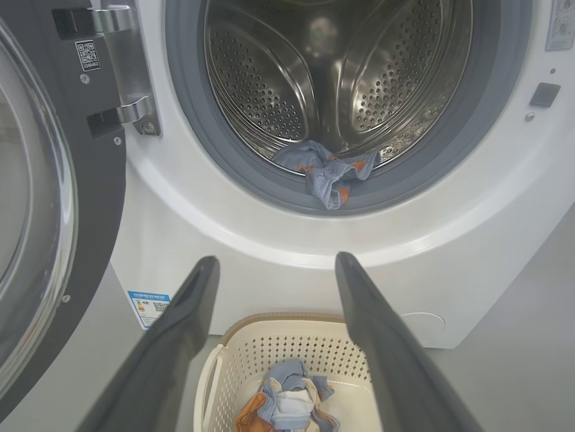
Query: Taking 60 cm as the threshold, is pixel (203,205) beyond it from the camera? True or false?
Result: false
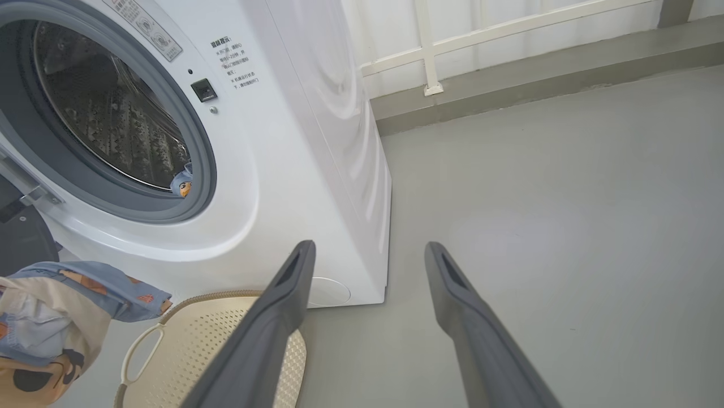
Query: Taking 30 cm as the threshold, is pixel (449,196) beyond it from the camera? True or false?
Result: true
